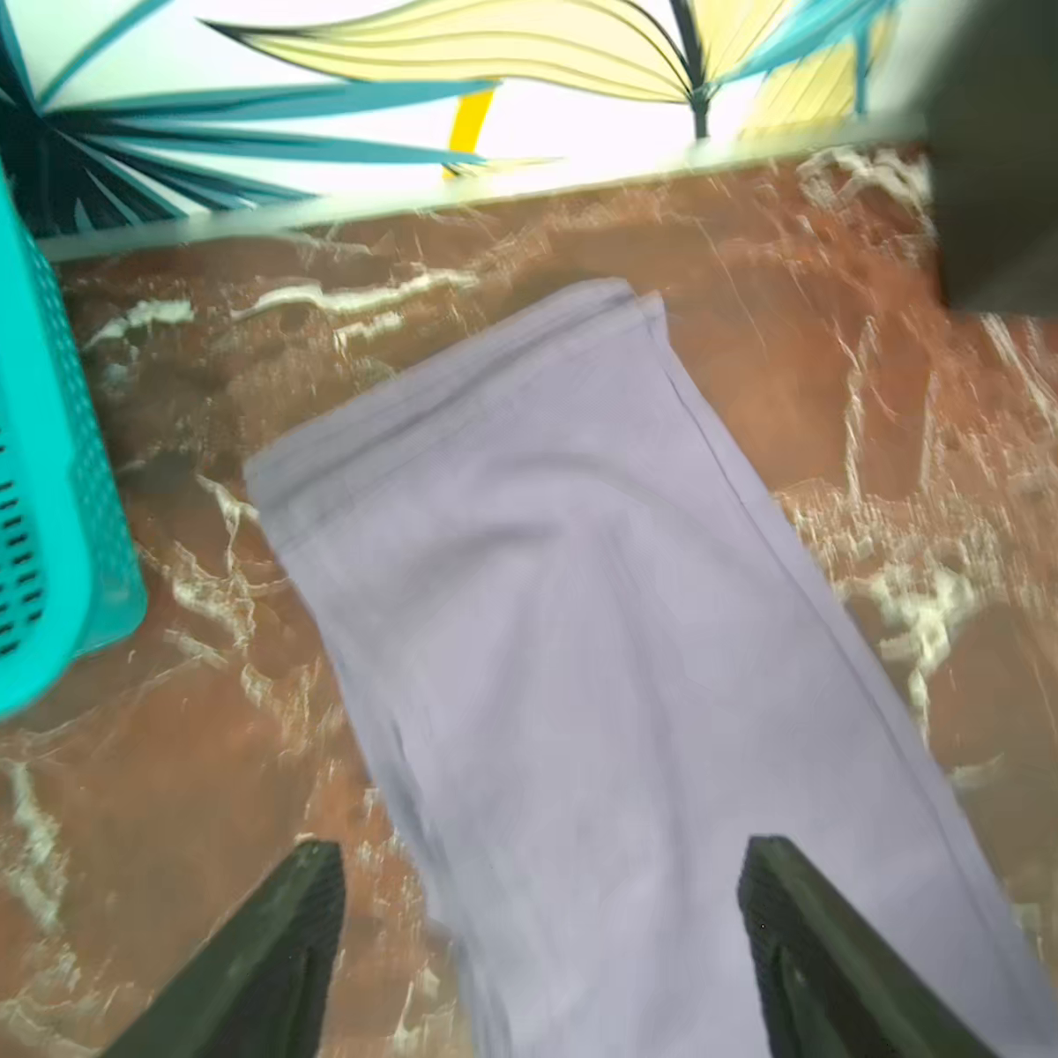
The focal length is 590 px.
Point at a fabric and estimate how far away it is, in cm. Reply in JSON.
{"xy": [622, 696], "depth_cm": 28.8}
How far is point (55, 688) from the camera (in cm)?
27.5
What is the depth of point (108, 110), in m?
0.290
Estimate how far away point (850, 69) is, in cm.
35.9
